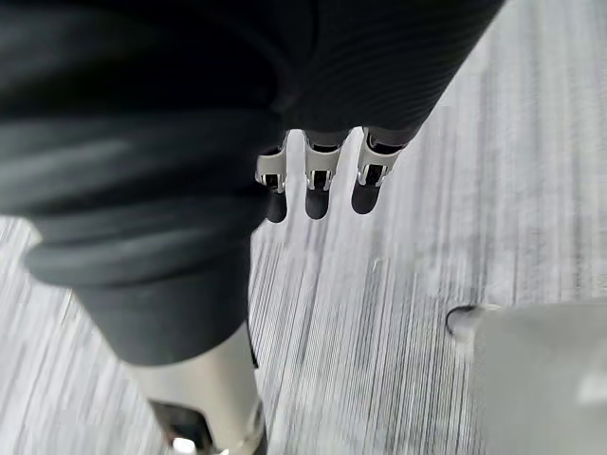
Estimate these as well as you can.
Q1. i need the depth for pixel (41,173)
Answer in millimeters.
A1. roughly 43mm

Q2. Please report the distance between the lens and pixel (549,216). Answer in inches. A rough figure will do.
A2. roughly 18in

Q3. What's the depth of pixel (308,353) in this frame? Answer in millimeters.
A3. roughly 545mm

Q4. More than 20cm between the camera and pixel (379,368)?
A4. yes

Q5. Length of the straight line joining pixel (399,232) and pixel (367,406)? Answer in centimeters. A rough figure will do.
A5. roughly 31cm

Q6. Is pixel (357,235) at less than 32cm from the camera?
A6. no

